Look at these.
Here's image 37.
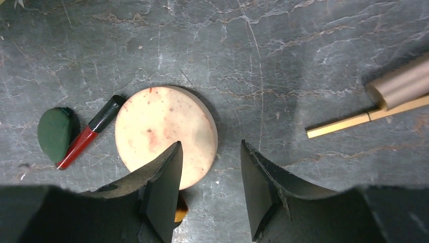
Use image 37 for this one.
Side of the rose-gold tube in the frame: right.
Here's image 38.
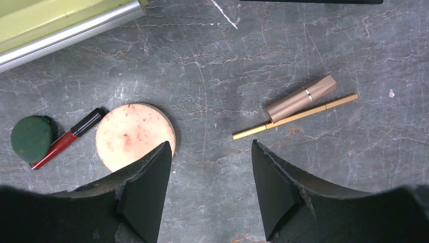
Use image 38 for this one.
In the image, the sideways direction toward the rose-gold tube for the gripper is right.
